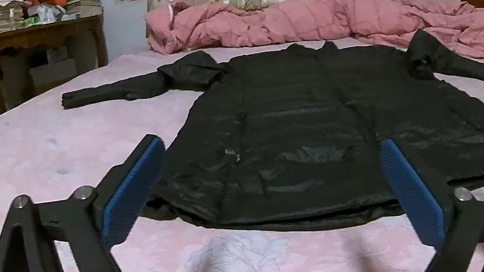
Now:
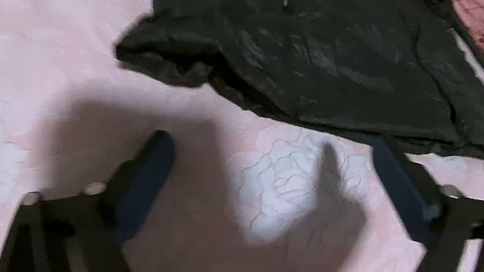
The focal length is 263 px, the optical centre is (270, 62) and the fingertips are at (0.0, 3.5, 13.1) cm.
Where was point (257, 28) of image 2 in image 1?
[201, 181]
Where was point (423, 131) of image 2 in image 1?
[350, 204]
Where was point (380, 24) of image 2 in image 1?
[320, 137]
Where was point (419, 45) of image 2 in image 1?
[377, 128]
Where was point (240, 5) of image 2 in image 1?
[196, 171]
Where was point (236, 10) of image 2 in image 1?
[190, 175]
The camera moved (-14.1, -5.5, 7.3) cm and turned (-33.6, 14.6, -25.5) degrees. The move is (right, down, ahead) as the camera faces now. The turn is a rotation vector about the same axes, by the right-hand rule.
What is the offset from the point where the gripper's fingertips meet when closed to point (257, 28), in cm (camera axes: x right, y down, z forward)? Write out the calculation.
Match in image 1: (201, 181)
Lens distortion: too large to triangulate
Depth: about 16.7 cm
Right of the camera = (x - centre x) * depth / focal length = (257 - 270) * 16.7 / 263 = -0.8 cm
Down from the camera = (y - centre y) * depth / focal length = (28 - 62) * 16.7 / 263 = -2.2 cm
Offset = (right, down, depth) - fingertips = (-0.8, -2.2, 16.7) - (0.0, 3.5, 13.1) = (-0.8, -5.7, 3.6) cm
Is that point where the fingertips would close? no
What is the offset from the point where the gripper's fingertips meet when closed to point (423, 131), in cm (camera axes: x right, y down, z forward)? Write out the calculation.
Match in image 1: (350, 204)
Lens distortion: too large to triangulate
Depth: about 16.8 cm
Right of the camera: about 11.5 cm
Down from the camera: about 5.2 cm
Offset = (right, down, depth) - fingertips = (11.5, 5.2, 16.8) - (0.0, 3.5, 13.1) = (11.5, 1.7, 3.7) cm
Is that point where the fingertips would close? no
